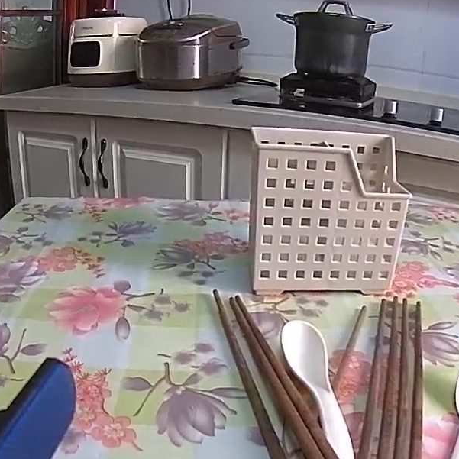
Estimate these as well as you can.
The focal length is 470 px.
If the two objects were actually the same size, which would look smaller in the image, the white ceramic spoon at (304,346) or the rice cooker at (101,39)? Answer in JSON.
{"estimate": "the rice cooker"}
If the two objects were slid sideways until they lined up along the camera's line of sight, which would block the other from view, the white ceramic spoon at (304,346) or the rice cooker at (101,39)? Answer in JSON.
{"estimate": "the white ceramic spoon"}
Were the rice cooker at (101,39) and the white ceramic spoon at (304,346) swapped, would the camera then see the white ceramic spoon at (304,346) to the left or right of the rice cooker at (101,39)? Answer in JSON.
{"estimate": "left"}
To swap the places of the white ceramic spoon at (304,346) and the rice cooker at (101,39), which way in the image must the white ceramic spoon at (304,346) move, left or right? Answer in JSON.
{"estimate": "left"}
